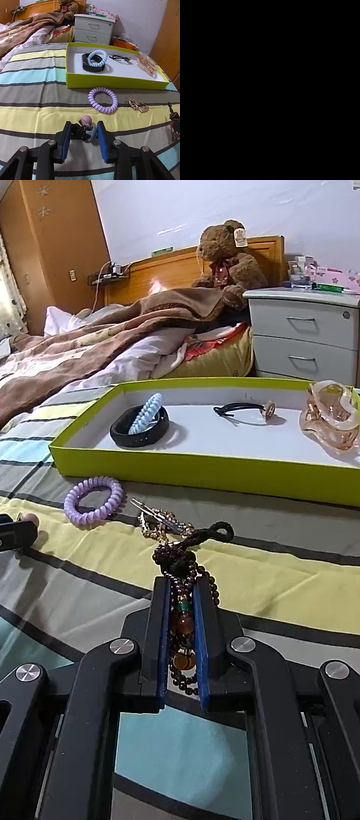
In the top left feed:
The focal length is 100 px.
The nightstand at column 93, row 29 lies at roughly 84.3 centimetres from the camera.
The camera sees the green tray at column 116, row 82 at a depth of 18.1 centimetres.
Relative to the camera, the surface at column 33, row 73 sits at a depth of 19.1 centimetres.
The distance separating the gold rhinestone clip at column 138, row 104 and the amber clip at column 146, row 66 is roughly 15.5 centimetres.
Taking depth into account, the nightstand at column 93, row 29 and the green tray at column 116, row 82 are 88.8 centimetres apart.
